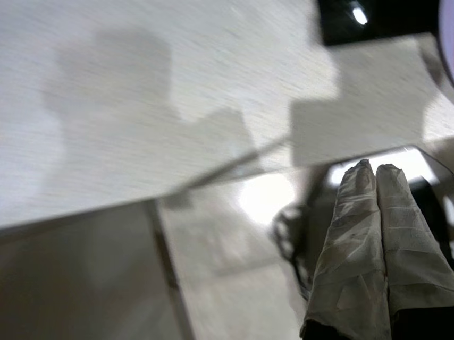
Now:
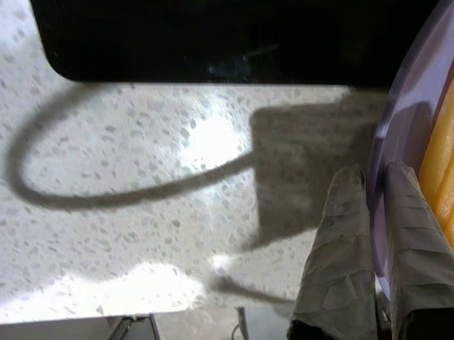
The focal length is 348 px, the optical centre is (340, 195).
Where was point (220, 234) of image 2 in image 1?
[375, 117]
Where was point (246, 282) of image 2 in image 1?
[388, 143]
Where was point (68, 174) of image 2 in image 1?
[314, 95]
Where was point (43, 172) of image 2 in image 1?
[305, 95]
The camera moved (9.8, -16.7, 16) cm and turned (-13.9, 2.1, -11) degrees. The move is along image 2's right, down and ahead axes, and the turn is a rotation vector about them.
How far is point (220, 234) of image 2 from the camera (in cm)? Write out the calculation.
Match in image 1: (375, 117)
Lens distortion: small
With the camera's turn undone = (375, 117) rotated by (13.9, -2.1, 11) degrees = (389, 30)
Parallax in y = 30 - 234 = -204 px
Pixels from centre = 30 - 195 = -165 px
Depth = (focal length * move down - pixels from centre * move ahead) / parallax = (348 * (-16.7) - (-165) * 16) / (-204) = (-5811.6 - (-2640)) / (-204) = -3171.6 / (-204) = 15.5 cm
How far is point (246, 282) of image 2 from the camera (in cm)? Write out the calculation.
Match in image 1: (388, 143)
Lens distortion: small
With the camera's turn undone = (388, 143) rotated by (13.9, -2.1, 11) degrees = (396, 63)
Parallax in y = 63 - 282 = -219 px
Pixels from centre = 63 - 195 = -132 px
Depth = (focal length * move down - pixels from centre * move ahead) / parallax = (348 * (-16.7) - (-132) * 16) / (-219) = (-5811.6 - (-2112)) / (-219) = -3699.6 / (-219) = 16.9 cm
